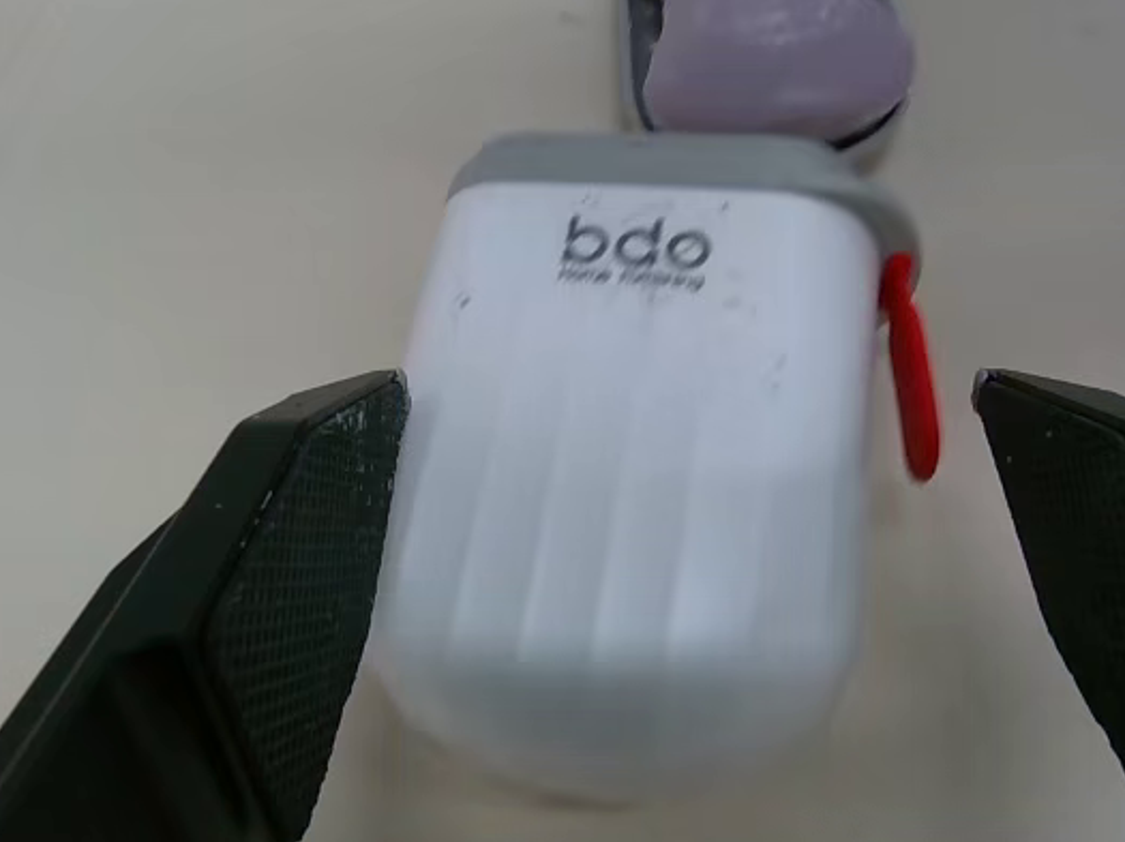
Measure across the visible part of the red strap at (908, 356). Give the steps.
Actual size ≈ 2.9 cm
Opposite edges: (892, 257), (929, 479)
Size in pixels = √((929 − 892)² + (479 − 257)²) = 225 px
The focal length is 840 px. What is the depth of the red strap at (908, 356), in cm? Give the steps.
Distance = focal length × actual size ÷ size in pixels = 840 × 2.9 ÷ 225 = 10.8 cm
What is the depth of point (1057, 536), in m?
0.086
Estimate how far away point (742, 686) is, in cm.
7.8
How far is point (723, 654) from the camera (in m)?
0.078
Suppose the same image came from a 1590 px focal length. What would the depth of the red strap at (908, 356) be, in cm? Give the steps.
Distance = focal length × actual size ÷ size in pixels = 1590 × 2.9 ÷ 225 = 20.5 cm
